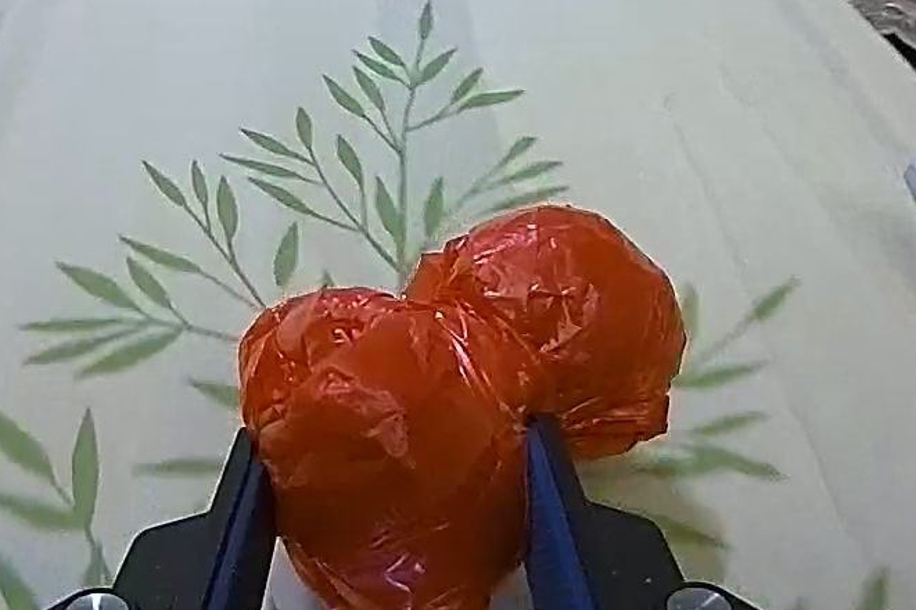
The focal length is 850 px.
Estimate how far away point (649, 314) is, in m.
0.13
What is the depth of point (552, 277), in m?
0.12
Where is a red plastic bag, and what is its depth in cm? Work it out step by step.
Position in the image: (556, 276)
Edge pixels: (476, 227), (667, 409)
Size in the image = √((667 − 476)² + (409 − 227)²) = 264 px
Real size ≈ 4.2 cm
Distance from the camera = focal length × real size ÷ size in the image = 850 × 4.2 ÷ 264 = 13.5 cm
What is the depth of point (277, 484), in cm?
10.3
